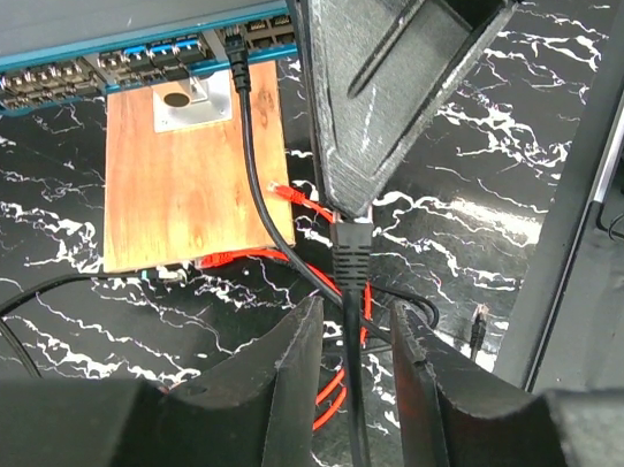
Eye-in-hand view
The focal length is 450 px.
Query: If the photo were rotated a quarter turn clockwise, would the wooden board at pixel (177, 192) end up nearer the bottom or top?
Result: top
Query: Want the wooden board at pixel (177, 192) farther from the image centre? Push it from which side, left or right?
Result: right
